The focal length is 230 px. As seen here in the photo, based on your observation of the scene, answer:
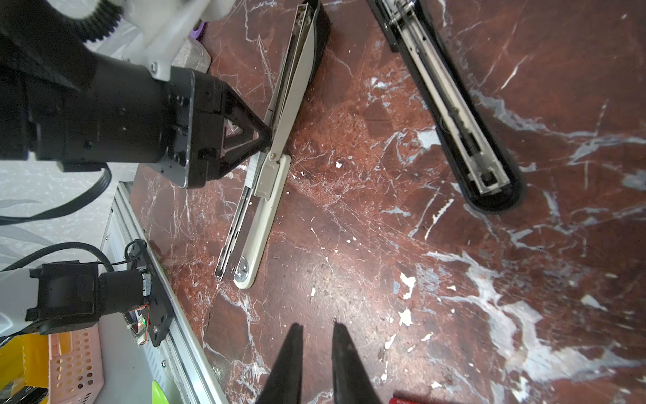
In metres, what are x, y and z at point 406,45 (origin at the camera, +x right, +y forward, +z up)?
(0.065, 0.161, 0.105)

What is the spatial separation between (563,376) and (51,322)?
504mm

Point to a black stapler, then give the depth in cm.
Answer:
[454, 104], 13.6 cm

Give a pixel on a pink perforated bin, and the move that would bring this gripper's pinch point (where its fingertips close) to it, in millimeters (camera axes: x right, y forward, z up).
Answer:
(73,364), offset (-516, 391, -271)

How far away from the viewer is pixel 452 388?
0.478 ft

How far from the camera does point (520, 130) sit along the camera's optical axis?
13.8cm

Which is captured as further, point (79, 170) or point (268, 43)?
point (268, 43)

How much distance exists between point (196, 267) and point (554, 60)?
41.0 cm

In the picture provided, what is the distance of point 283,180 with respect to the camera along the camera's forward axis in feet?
0.802

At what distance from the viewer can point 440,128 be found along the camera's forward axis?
0.140m

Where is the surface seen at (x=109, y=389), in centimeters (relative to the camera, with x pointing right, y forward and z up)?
(-43.6, 48.1, -36.9)

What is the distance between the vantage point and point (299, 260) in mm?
227

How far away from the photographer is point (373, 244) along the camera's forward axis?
185 mm

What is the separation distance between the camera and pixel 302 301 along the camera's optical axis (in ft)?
0.722

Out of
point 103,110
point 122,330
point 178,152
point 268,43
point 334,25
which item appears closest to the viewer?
point 103,110

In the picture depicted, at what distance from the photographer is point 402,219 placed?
0.173 metres

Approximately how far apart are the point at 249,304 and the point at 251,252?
0.190 ft

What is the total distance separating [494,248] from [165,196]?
47.5cm

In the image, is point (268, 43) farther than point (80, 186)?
No
